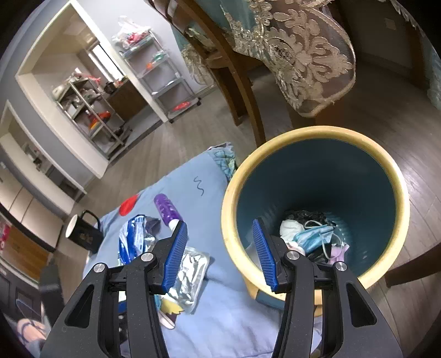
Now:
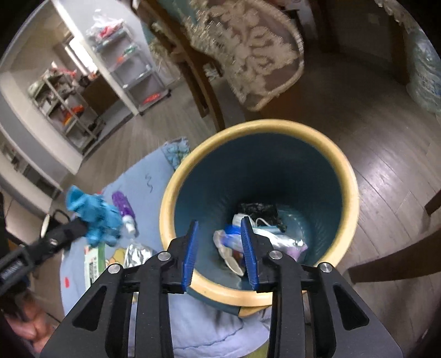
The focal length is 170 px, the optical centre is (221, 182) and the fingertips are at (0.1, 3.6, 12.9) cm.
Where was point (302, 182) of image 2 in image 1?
[351, 188]
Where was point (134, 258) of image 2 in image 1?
[185, 265]
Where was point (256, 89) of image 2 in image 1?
[313, 95]
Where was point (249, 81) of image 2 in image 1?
[307, 88]
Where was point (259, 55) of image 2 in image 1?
[318, 64]
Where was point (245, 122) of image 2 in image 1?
[301, 128]
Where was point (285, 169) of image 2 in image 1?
[335, 175]
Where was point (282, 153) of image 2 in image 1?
[334, 159]
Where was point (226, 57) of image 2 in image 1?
[285, 62]
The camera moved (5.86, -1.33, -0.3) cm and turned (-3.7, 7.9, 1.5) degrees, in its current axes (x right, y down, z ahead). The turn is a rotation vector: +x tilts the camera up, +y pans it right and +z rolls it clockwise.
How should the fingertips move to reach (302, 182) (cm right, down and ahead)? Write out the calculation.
Same point in image 1: (351, 188)
Lens distortion: too large to triangulate
Estimated depth ≈ 28.6 cm
Right of the camera ≈ 14.9 cm
Down from the camera ≈ 0.0 cm
Offset = (right, down, depth) - fingertips = (14.9, 0.0, 28.6) - (0.1, 3.6, 12.9) = (14.8, -3.6, 15.7) cm
Would closing now pinch that exact spot? no
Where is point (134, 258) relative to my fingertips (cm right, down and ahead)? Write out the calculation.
Same point in image 1: (185, 265)
Lens distortion: too large to triangulate
Estimated depth ≈ 22.7 cm
Right of the camera ≈ -14.0 cm
Down from the camera ≈ 12.4 cm
Offset = (right, down, depth) - fingertips = (-14.0, 12.4, 22.7) - (0.1, 3.6, 12.9) = (-14.1, 8.8, 9.8) cm
Would closing now pinch that exact spot? no
